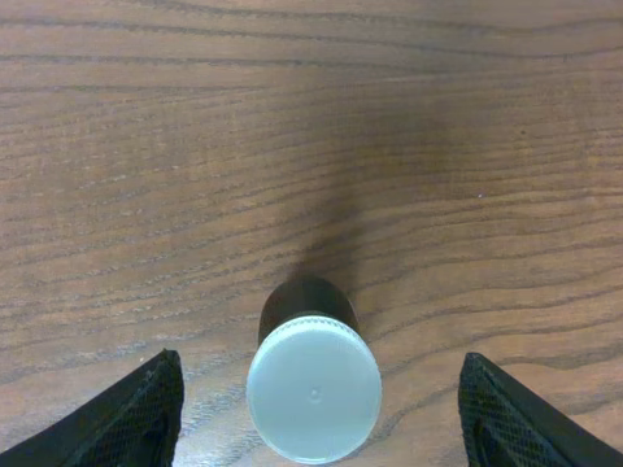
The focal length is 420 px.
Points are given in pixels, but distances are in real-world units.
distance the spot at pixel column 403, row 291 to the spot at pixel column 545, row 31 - 0.16 meters
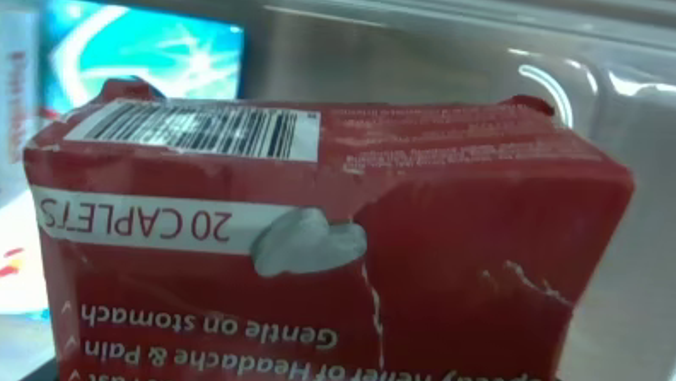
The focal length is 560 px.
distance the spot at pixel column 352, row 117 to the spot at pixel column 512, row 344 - 0.04 meters
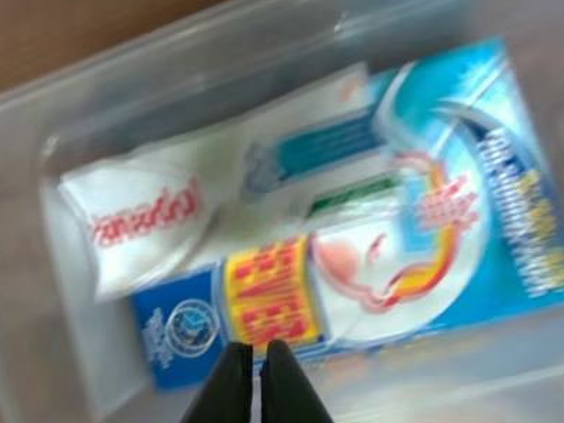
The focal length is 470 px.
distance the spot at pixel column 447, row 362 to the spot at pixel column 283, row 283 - 0.09 meters
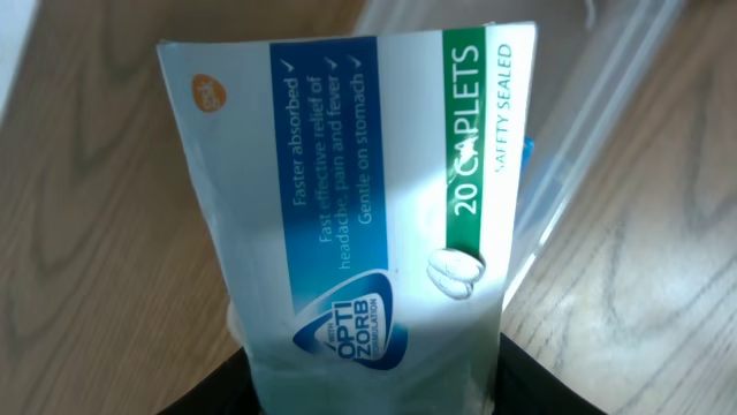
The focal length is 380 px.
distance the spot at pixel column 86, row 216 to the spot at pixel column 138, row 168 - 0.07 meters
